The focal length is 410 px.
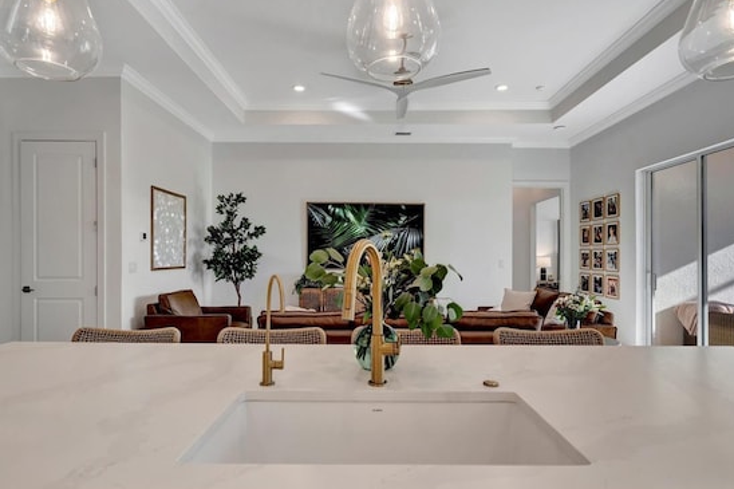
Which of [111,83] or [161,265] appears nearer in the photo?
[111,83]

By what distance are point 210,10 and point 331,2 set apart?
907 mm

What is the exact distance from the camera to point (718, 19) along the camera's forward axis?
1.35 meters

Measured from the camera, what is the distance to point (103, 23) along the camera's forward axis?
2.81m

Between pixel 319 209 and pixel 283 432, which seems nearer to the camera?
pixel 283 432

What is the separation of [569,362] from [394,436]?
2.07ft

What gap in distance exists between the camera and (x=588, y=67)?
4023 millimetres

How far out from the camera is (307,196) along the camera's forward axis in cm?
587

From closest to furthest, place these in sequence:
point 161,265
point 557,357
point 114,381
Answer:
point 114,381, point 557,357, point 161,265

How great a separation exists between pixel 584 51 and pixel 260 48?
2.92 m

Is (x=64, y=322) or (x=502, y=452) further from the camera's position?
(x=64, y=322)

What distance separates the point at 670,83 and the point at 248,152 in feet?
16.3

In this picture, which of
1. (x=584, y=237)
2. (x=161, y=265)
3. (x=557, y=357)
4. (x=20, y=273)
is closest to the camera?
(x=557, y=357)

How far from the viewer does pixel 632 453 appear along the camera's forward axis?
0.68 metres

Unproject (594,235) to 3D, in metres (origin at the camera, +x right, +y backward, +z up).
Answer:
(2.98, -5.39, 0.12)

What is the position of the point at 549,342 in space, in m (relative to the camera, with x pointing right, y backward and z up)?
(0.93, -2.07, -0.50)

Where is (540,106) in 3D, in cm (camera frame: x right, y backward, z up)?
(212, -502, 168)

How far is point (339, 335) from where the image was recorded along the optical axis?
9.12ft

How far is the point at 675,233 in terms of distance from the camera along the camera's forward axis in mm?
4133

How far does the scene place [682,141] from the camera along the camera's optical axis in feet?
12.8

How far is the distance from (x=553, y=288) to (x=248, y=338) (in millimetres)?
6398

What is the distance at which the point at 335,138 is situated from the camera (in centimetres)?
573

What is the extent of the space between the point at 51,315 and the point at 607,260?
599 cm
